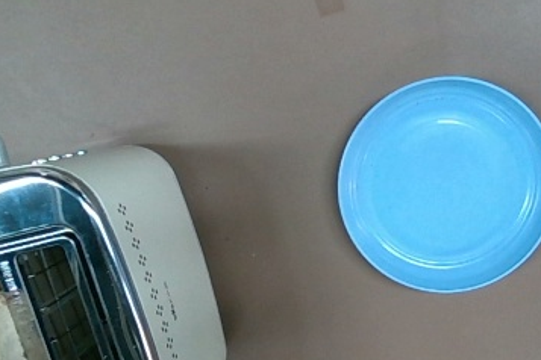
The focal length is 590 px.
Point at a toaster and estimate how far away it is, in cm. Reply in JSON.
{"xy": [84, 233], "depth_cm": 38.8}
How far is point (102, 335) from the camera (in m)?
0.405
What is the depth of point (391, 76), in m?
0.539
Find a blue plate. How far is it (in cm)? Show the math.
Pixel: (447, 171)
Opposite edges: (448, 77), (448, 291)
Span in the image = 291 − 77 = 214 px
Real span ≈ 19.9 cm
Distance from the camera = focal length × real span / span in the image = 590 × 19.9 / 214 = 54.9 cm
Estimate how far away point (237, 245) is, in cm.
57.5
